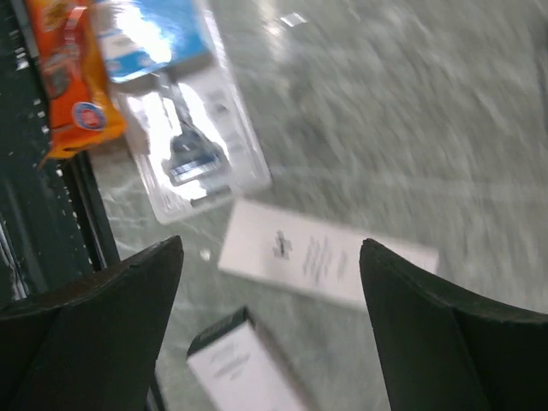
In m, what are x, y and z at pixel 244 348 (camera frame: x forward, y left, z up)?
(0.259, 0.028, -0.112)

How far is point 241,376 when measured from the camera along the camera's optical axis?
26.0cm

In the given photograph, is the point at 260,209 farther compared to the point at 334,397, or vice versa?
the point at 334,397

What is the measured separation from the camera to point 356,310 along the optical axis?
0.29 m

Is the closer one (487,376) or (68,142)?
(487,376)

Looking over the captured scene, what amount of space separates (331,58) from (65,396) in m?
0.29

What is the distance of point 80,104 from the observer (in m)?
0.25

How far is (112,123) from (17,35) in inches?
5.05

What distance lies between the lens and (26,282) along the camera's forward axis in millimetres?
287

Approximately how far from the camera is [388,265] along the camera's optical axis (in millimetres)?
108

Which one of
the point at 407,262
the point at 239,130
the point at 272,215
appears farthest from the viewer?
the point at 239,130

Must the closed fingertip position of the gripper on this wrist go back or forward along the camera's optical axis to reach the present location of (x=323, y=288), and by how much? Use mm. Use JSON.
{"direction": "forward", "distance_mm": 110}

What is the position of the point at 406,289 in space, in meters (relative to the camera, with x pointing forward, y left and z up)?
(0.092, -0.034, -0.024)

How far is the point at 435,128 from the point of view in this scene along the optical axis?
291 millimetres

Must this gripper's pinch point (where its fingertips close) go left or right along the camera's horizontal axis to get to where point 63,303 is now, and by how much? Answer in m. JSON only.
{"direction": "left", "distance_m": 0.044}

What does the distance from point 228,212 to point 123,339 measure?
19.8cm

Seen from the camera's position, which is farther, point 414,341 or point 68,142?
point 68,142

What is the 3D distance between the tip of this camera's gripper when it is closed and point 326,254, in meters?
0.12

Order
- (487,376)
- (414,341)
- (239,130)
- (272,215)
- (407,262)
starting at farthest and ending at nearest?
1. (239,130)
2. (272,215)
3. (407,262)
4. (414,341)
5. (487,376)

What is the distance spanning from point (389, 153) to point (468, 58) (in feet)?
0.36

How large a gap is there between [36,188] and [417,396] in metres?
0.32

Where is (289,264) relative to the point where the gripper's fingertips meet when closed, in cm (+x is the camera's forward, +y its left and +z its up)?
(10.9, -1.2, -2.8)

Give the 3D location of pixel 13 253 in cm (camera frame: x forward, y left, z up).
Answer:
(28.6, 23.0, -4.2)

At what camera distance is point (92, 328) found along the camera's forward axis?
0.264 feet

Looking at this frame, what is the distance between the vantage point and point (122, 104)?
0.29 meters

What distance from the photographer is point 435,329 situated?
0.245 feet

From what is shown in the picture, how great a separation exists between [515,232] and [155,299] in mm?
308
